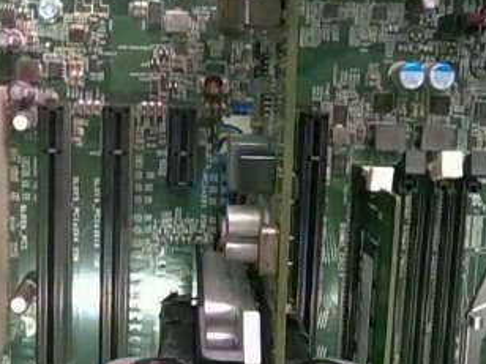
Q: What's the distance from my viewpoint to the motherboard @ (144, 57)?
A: The camera is 193mm from the motherboard @ (144, 57).
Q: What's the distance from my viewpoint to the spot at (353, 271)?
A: The camera is 210mm from the spot at (353, 271).
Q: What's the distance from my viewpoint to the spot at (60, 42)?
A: The camera is 190mm from the spot at (60, 42).
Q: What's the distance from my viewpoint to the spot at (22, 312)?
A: The camera is 197mm from the spot at (22, 312).
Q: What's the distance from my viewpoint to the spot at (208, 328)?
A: The camera is 119mm from the spot at (208, 328).
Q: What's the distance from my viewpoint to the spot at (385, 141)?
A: The camera is 202mm from the spot at (385, 141).
